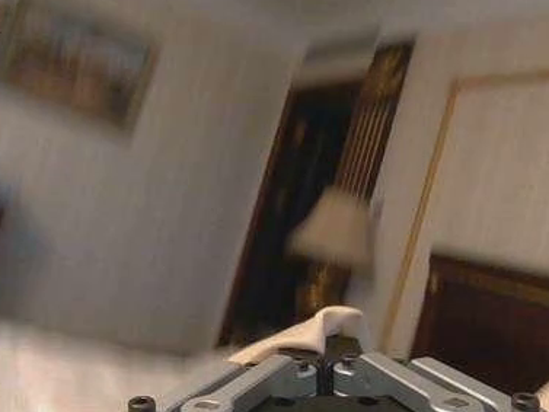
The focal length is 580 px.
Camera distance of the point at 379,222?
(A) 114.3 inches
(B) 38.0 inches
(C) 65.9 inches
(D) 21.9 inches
(A) 114.3 inches
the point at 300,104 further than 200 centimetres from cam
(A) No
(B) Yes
(B) Yes
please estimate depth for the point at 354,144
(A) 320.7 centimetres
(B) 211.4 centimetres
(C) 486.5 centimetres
(A) 320.7 centimetres
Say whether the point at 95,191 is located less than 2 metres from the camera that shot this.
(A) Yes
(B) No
(B) No
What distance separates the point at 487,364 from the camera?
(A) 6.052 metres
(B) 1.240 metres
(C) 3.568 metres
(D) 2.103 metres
(D) 2.103 metres
